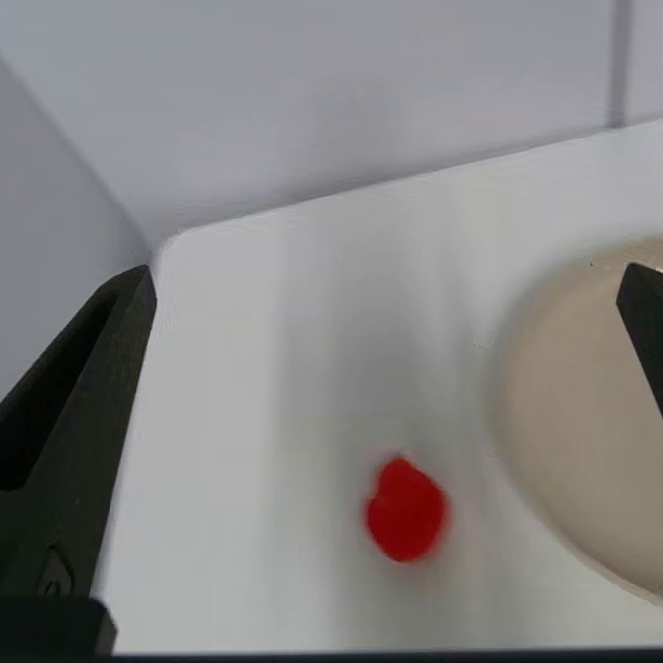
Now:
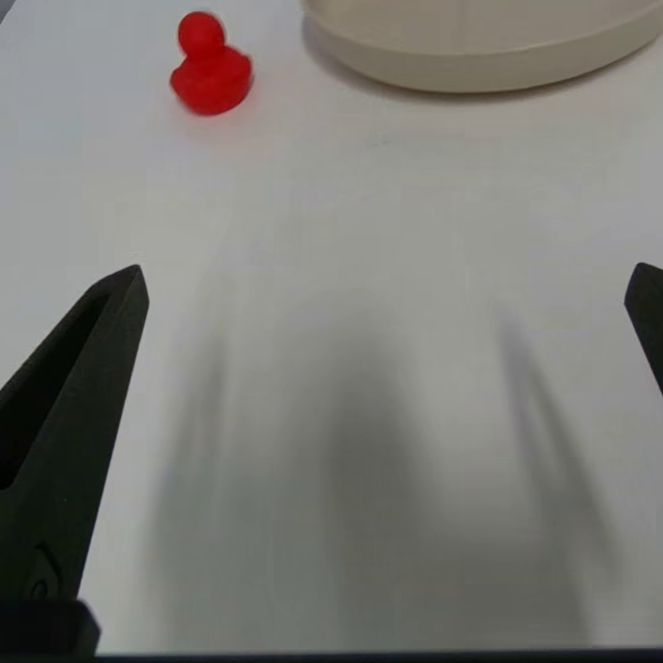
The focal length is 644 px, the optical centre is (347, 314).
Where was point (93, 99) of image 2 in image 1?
[276, 483]
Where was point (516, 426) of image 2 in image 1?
out of view
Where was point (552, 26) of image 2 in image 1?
out of view
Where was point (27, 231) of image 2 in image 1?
out of view
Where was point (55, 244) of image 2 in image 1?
out of view
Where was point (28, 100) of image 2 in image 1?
[207, 468]
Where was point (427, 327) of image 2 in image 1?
out of view
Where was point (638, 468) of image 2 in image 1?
out of view
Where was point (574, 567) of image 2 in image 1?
out of view
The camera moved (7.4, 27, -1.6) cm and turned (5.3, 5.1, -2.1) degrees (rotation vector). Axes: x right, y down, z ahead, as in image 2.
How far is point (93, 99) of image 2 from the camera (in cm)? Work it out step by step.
Match in image 1: (276, 483)
Lens distortion: small
Corrected for the turn = (276, 483) rotated by (-5.3, -5.1, 2.1) degrees = (207, 548)
Disparity in y = 548 - 99 = 449 px
Pixels from centre = 548 - 314 = 234 px
Depth = (focal length * move down - pixels from centre * move ahead) / disparity = (644 * 27 - 234 * (-1.6)) / 449 = (17388 - (-374.4)) / 449 = 17762.4 / 449 = 39.6 cm
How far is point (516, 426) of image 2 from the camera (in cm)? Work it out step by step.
Match in image 1: out of view, so can't triangulate
Depth by eye: about 19.8 cm
